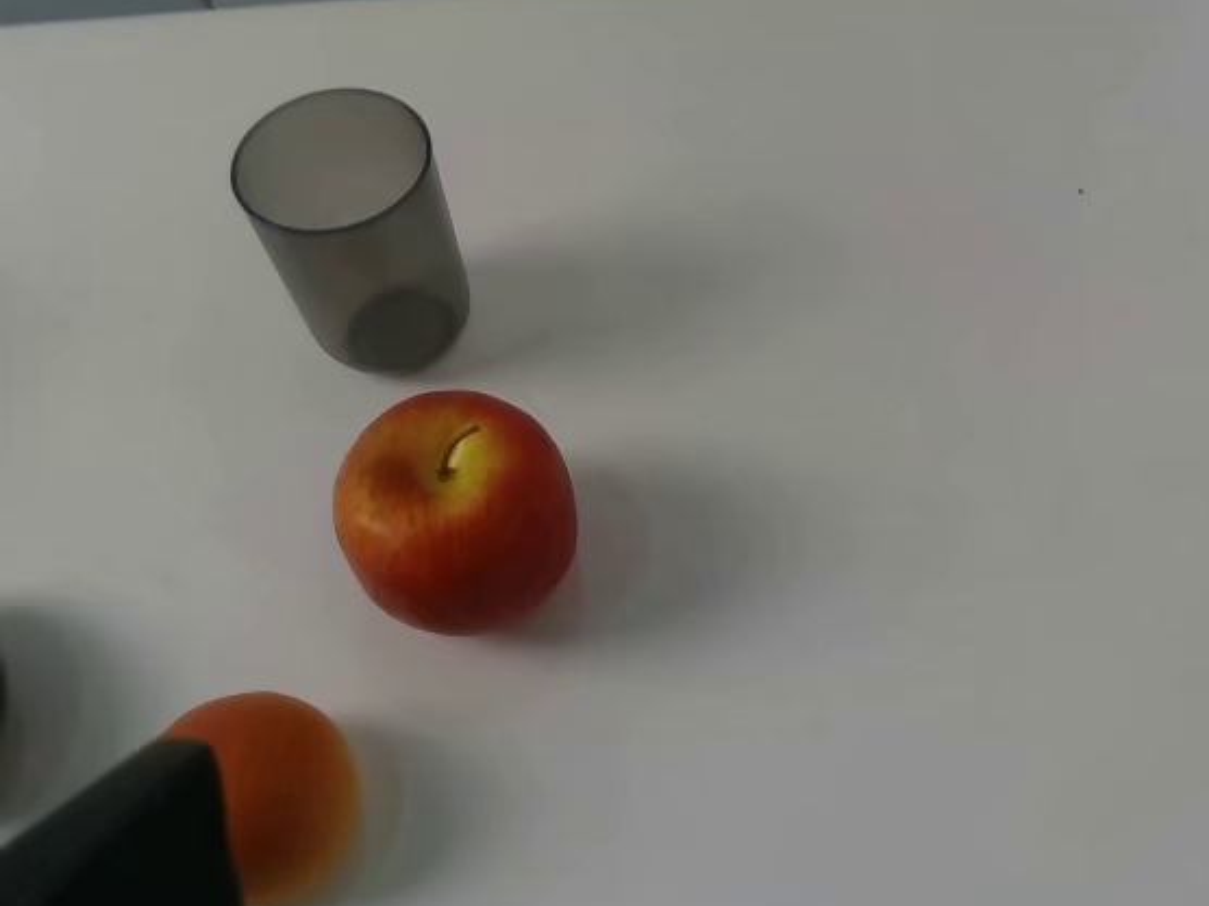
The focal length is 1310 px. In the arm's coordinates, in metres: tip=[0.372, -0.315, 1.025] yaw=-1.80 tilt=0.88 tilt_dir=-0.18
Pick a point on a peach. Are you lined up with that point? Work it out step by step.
Peach: at (272, 791)
Going straight down, the gripper lands: below the image
Error right in the image ≈ -0.144 m
Error up in the image ≈ 0.063 m
Image right, in the arm's axes = (cos(yaw), sin(yaw)) = (cos(-1.80), sin(-1.80)) = (-0.227, -0.974)
Image up, in the arm's axes = (-sin(yaw), cos(yaw)) = (0.974, -0.227)
Move = error right · image right + error up · image up = -0.144 · (-0.227, -0.974) + 0.063 · (0.974, -0.227) = (0.094, 0.126) m
New position = tip + move = (0.372, -0.315) + (0.094, 0.126) = (0.466, -0.189) m
Length of the move = √(0.094² + 0.126²) = 0.157 m
Lined up (within 0.02 m)? 0.157 ≥ 0.02, so no
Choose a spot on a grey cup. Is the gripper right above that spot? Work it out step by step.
Grey cup: at (351, 227)
Going straight down, the gripper lands: below the image
Error right in the image ≈ -0.130 m
Error up in the image ≈ 0.240 m
Image right, in the arm's axes = (cos(yaw), sin(yaw)) = (cos(-1.80), sin(-1.80)) = (-0.227, -0.974)
Image up, in the arm's axes = (-sin(yaw), cos(yaw)) = (0.974, -0.227)
Move = error right · image right + error up · image up = -0.130 · (-0.227, -0.974) + 0.240 · (0.974, -0.227) = (0.263, 0.072) m
New position = tip + move = (0.372, -0.315) + (0.263, 0.072) = (0.635, -0.243) m
Length of the move = √(0.263² + 0.072²) = 0.273 m
Lined up (within 0.02 m)? 0.273 ≥ 0.02, so no
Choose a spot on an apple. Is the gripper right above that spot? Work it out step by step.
Apple: at (453, 513)
Going straight down, the gripper lands: below the image
Error right in the image ≈ -0.093 m
Error up in the image ≈ 0.143 m
Image right, in the arm's axes = (cos(yaw), sin(yaw)) = (cos(-1.80), sin(-1.80)) = (-0.227, -0.974)
Image up, in the arm's axes = (-sin(yaw), cos(yaw)) = (0.974, -0.227)
Move = error right · image right + error up · image up = -0.093 · (-0.227, -0.974) + 0.143 · (0.974, -0.227) = (0.160, 0.058) m
New position = tip + move = (0.372, -0.315) + (0.160, 0.058) = (0.532, -0.257) m
Length of the move = √(0.160² + 0.058²) = 0.170 m
Lined up (within 0.02 m)? 0.170 ≥ 0.02, so no
